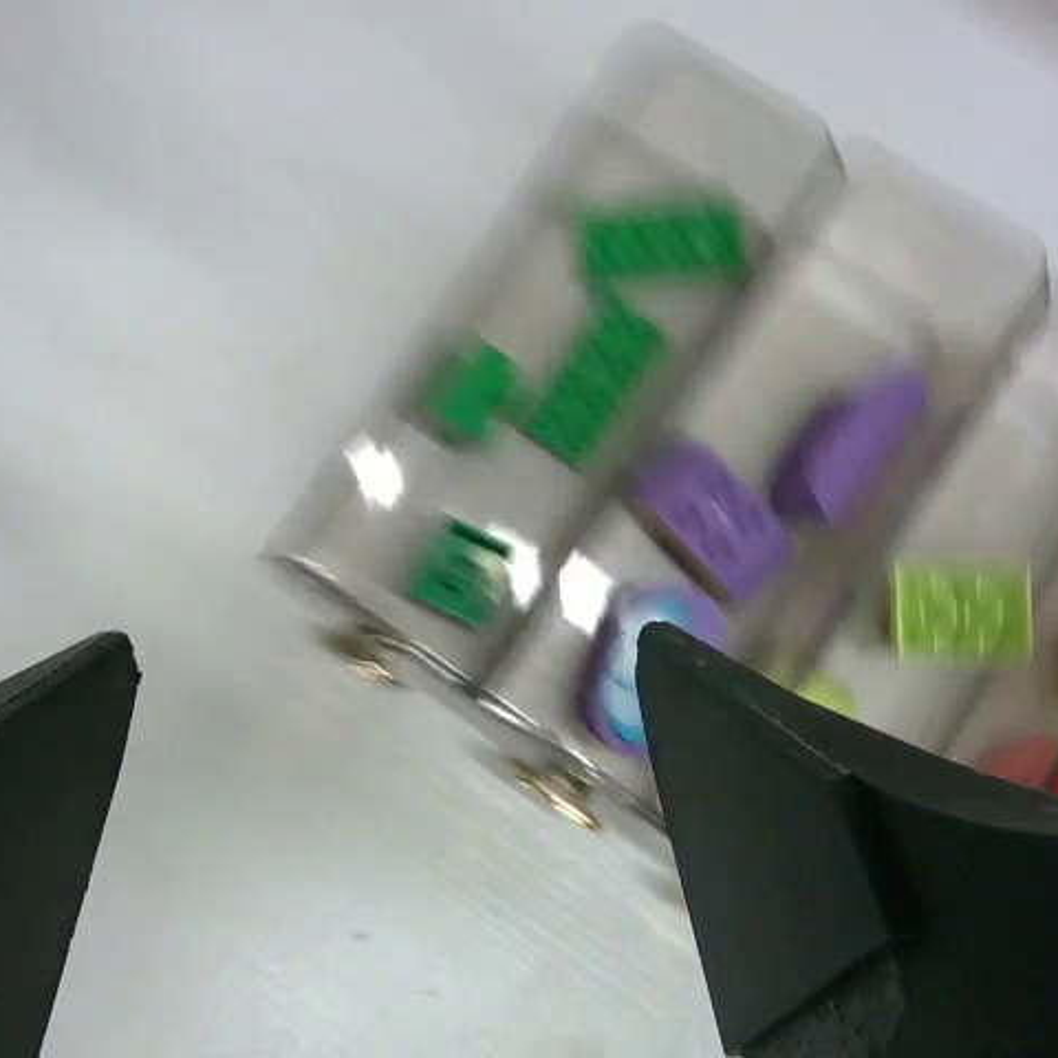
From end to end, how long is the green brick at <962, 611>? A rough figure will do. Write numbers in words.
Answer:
Five centimetres.
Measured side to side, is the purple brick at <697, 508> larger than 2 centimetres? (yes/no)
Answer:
Yes.
